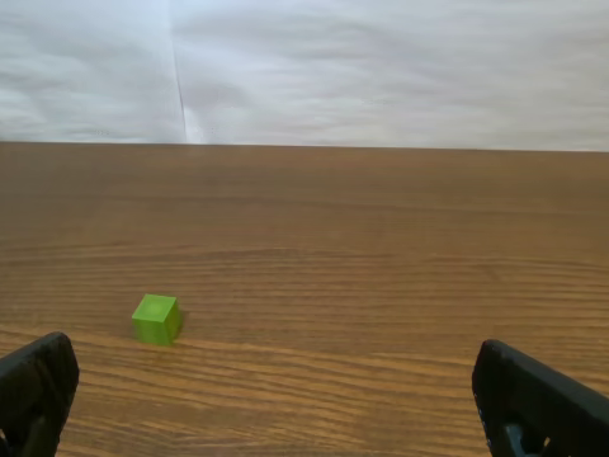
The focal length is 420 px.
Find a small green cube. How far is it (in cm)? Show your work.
Location: (156, 316)
Opposite edges: (132, 316), (180, 323)
Size in the image = √((180 - 132)² + (323 - 316)²) = 49 px
Actual size ≈ 3.6 cm
Depth = focal length · actual size / size in the image = 420 · 3.6 / 49 = 30.9 cm
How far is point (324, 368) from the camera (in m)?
0.30
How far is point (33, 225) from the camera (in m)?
0.47
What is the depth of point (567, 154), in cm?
58.4
